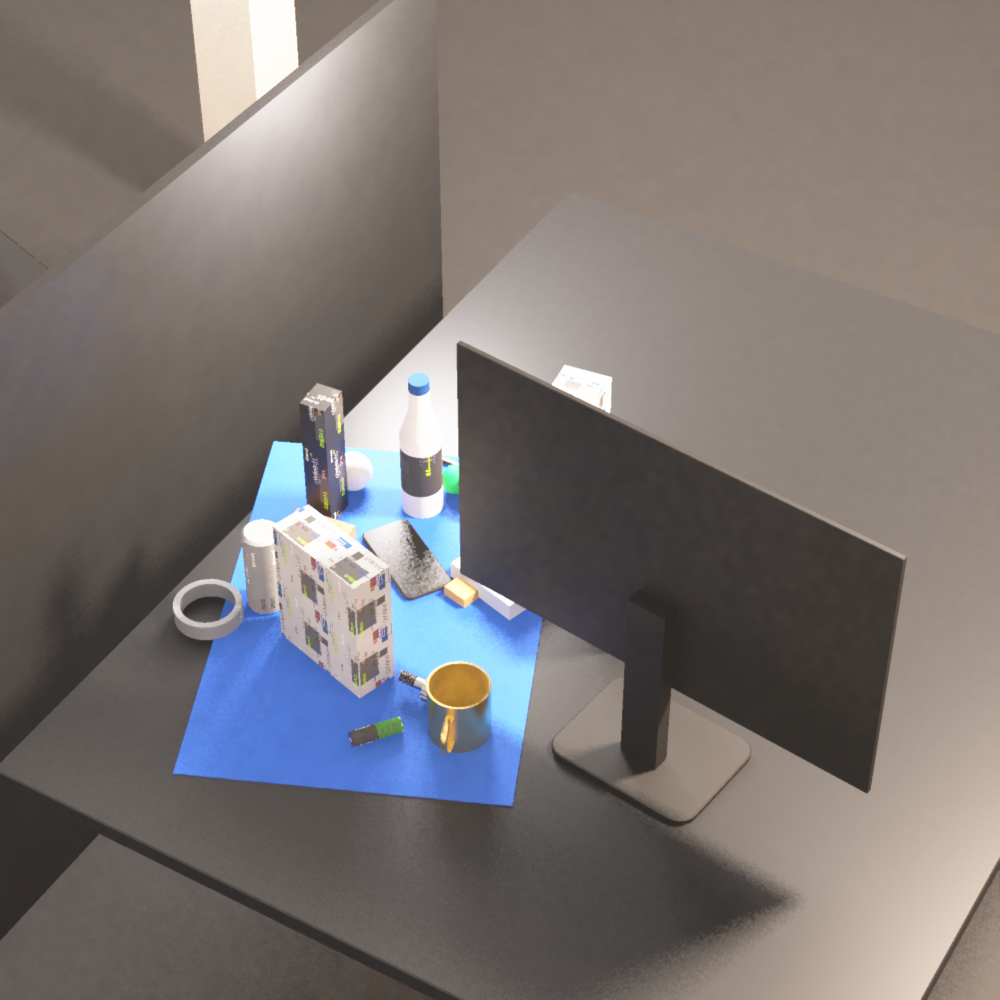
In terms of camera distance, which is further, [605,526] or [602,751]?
[602,751]

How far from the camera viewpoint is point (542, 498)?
2.893 meters

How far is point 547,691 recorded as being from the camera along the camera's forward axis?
312.3 centimetres

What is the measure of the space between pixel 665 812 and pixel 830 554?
0.497m

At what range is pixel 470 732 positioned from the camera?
3018 millimetres

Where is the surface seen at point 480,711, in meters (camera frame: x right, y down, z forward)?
(-0.025, 0.269, 3.004)

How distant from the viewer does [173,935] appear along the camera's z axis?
12.238 ft

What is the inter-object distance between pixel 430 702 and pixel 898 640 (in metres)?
0.659

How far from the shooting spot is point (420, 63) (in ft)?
12.913

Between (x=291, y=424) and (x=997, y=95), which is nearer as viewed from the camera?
(x=291, y=424)

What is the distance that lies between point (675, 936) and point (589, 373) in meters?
0.872

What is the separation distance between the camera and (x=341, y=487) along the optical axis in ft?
10.999

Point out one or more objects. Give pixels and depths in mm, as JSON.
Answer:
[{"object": "monitor", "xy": [673, 592], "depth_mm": 2831}]

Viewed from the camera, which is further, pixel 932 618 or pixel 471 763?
pixel 932 618

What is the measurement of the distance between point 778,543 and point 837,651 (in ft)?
0.487

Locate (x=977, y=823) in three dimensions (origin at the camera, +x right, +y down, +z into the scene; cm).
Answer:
(59.8, 40.5, 295.4)

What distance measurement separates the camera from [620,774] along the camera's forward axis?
3.002m

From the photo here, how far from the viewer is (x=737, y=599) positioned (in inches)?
108.79
